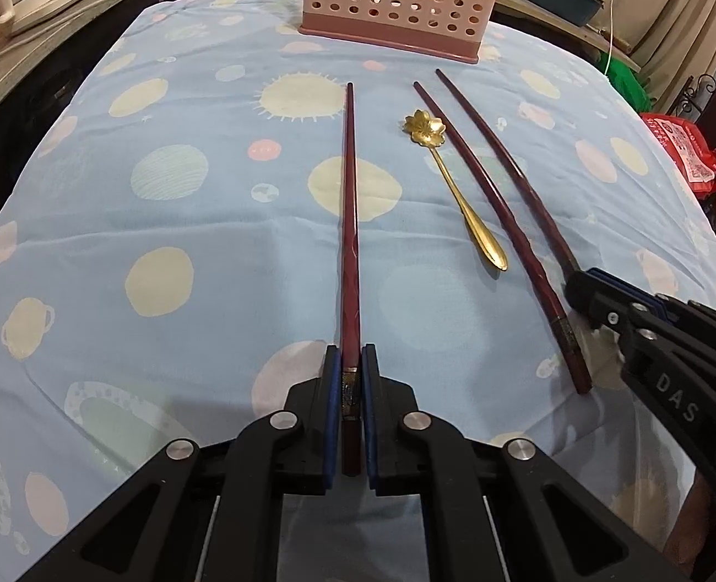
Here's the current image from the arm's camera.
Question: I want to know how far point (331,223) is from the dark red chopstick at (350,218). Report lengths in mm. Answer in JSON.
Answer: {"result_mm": 9}

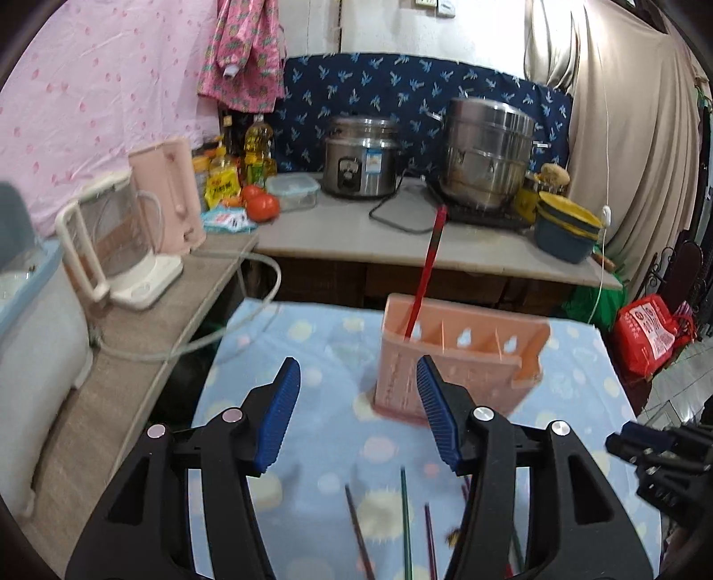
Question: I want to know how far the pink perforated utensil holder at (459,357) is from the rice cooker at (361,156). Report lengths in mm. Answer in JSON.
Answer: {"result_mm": 678}

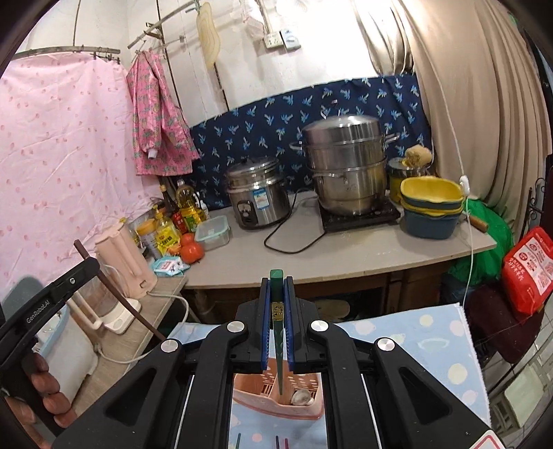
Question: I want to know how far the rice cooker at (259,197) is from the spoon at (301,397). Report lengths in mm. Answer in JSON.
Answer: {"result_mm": 689}

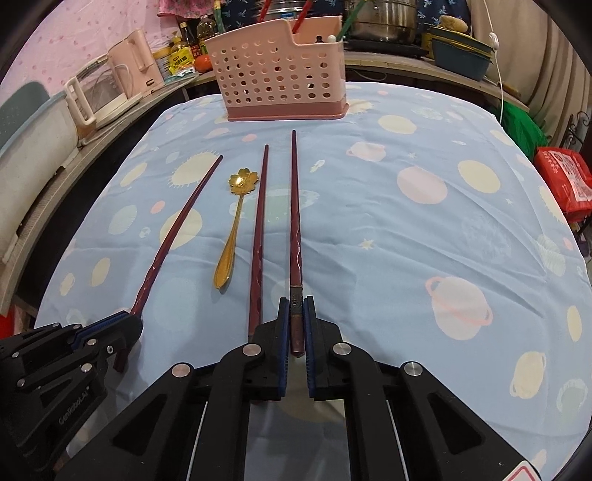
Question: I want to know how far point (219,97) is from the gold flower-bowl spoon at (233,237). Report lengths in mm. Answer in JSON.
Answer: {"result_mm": 434}

